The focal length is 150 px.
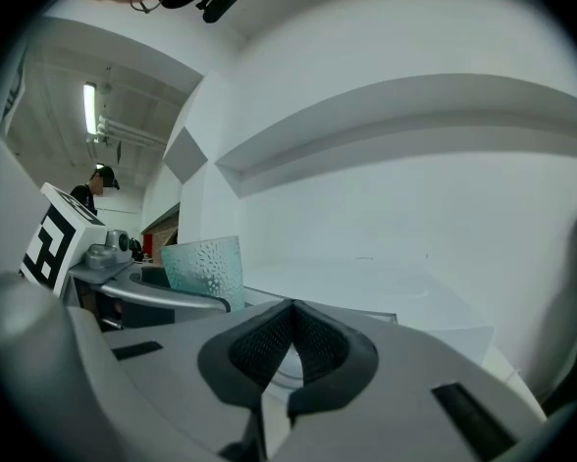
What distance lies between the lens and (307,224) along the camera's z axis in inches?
20.13

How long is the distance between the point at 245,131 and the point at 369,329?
2.161 feet

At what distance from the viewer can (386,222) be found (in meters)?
0.364

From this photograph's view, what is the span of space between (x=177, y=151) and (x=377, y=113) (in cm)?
94.8

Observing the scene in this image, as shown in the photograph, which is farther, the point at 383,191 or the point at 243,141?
the point at 243,141

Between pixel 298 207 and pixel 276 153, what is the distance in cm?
28.0

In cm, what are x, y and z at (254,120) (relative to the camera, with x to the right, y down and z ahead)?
(-13.5, -42.2, 48.0)

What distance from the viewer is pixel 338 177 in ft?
1.501

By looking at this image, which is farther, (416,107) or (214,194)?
(214,194)

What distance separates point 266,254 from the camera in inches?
24.19

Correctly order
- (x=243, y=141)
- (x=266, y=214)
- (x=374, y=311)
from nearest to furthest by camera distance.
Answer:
(x=374, y=311), (x=243, y=141), (x=266, y=214)

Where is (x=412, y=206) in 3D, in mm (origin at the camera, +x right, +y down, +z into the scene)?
(336, -65, 323)

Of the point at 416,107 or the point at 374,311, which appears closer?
the point at 374,311

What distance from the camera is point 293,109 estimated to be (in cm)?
37.7

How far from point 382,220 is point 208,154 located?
0.774 m

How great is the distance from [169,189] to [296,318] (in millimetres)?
1748

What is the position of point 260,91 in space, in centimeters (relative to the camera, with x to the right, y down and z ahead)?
(-12.7, -58.2, 47.6)

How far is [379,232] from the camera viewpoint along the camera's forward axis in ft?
1.226

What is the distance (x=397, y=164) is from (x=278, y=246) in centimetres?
50.1

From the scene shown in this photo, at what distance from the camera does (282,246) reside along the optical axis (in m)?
0.569

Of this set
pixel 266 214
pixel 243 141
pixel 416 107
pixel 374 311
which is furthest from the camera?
pixel 266 214

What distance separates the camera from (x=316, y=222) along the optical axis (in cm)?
49.2

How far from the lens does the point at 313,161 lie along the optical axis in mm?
516
